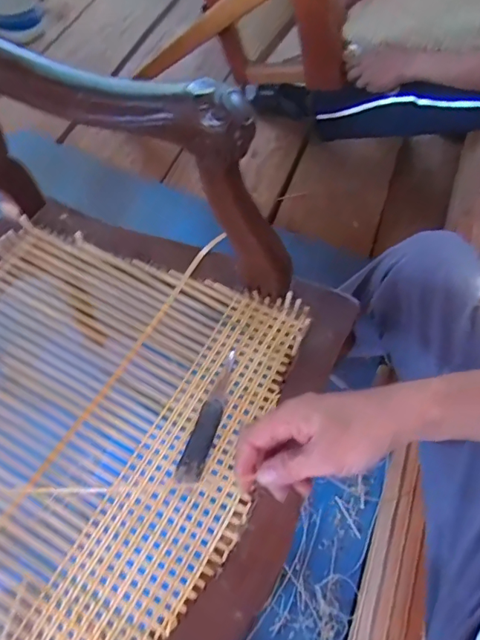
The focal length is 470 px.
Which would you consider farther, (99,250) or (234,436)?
(99,250)

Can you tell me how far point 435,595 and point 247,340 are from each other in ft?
1.078

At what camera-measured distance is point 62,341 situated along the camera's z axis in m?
0.565

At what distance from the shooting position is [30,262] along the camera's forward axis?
609 millimetres

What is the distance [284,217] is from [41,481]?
92.0 centimetres

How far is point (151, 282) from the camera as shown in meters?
0.606

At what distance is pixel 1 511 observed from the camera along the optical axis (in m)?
0.474

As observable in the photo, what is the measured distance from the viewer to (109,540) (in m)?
0.468

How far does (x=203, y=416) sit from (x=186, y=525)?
0.110m

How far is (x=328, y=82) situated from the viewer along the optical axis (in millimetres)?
961

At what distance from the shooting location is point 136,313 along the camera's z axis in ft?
1.919

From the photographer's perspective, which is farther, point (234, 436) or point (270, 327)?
point (270, 327)

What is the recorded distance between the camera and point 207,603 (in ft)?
1.468

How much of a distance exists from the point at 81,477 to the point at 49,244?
1.001 feet

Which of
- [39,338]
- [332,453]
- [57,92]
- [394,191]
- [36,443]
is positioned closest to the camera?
[332,453]

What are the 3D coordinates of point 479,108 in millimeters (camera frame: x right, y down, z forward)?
(504, -444, 993)

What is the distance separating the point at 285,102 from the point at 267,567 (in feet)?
3.496

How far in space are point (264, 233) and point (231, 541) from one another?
324 millimetres

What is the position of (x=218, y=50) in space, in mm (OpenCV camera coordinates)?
(-46, -588, 1028)

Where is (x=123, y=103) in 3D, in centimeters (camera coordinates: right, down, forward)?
(-10.1, -18.8, 40.9)

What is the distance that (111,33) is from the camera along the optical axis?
1.547 metres

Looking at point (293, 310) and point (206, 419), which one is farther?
point (293, 310)

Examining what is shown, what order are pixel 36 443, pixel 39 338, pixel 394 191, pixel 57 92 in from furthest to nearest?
pixel 394 191 → pixel 39 338 → pixel 36 443 → pixel 57 92
